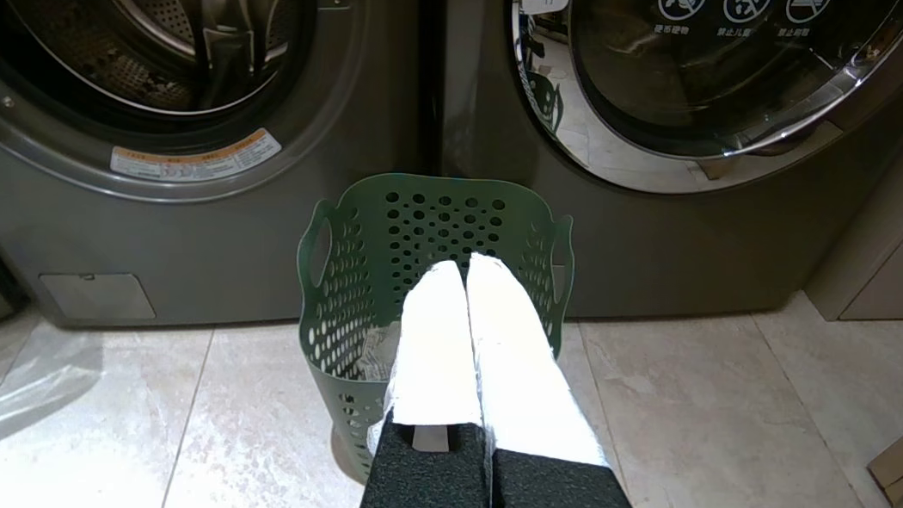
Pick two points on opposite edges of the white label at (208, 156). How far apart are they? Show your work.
Physical size ≈ 25.0 cm
Edges: (112, 169), (280, 148)
Size in pixels = √((280 − 112)² + (169 − 148)²) = 169 px
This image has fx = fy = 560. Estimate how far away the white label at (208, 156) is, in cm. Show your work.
Distance = focal length × physical size / size in pixels = 560 × 25.0 / 169 = 82.8 cm
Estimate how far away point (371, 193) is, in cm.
85.3
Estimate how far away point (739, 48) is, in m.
0.703
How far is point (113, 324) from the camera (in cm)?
102.0
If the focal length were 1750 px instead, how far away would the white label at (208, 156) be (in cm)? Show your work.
Distance = focal length × physical size / size in pixels = 1750 × 25.0 / 169 = 258.9 cm
